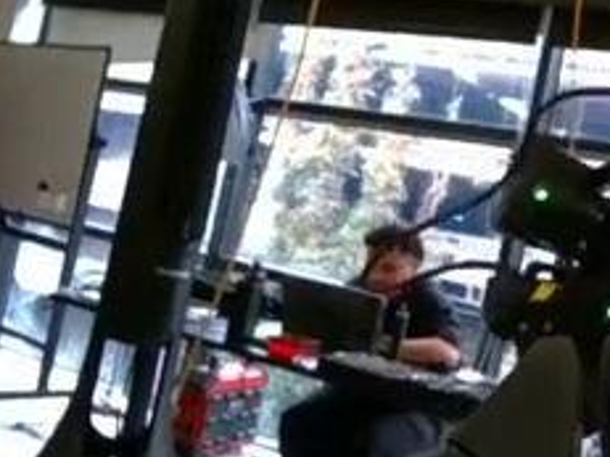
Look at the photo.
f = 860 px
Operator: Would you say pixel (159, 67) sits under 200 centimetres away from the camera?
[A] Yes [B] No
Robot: [A]
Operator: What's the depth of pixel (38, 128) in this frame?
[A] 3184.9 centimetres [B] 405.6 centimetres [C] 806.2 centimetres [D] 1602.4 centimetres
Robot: [B]
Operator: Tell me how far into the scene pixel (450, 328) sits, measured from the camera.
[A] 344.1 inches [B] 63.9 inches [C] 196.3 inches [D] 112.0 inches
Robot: [D]
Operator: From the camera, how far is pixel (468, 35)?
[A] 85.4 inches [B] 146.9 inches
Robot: [B]
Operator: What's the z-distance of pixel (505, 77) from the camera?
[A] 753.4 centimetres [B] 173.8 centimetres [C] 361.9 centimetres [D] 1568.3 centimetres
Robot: [C]
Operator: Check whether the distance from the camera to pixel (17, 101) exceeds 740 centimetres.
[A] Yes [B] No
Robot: [B]
